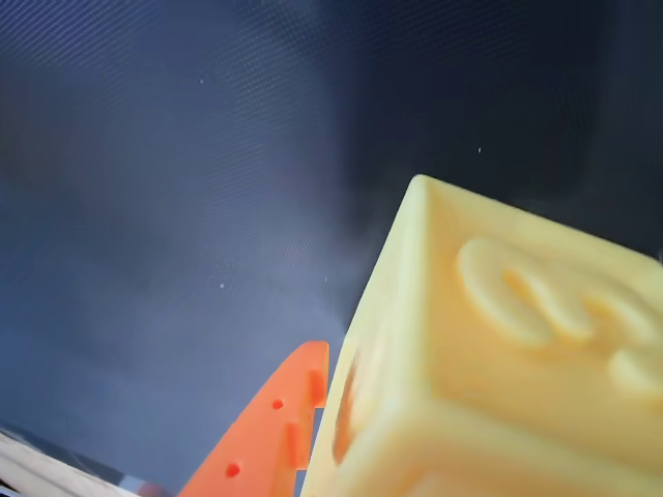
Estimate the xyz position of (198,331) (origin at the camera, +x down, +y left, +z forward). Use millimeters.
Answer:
(40, 67, 184)

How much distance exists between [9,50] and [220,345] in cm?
14.6

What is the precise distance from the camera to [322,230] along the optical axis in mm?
144

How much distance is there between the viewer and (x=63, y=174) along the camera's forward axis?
143mm

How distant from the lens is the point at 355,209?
5.41 inches

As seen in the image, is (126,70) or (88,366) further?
(88,366)

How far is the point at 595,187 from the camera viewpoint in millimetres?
123

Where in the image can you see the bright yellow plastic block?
[498,352]

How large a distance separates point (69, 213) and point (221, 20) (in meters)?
0.105

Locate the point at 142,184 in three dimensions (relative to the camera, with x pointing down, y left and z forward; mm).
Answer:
(-27, 74, 142)

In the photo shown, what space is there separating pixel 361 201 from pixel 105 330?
6.11 inches

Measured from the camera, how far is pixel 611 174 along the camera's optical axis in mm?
120

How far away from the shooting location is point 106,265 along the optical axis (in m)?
0.167

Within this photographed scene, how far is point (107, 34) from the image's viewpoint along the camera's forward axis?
0.113 meters

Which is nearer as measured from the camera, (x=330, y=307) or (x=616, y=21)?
(x=616, y=21)

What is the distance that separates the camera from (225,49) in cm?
11.2

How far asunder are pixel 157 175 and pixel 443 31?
110mm

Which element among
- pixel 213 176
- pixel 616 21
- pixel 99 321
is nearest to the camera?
pixel 616 21
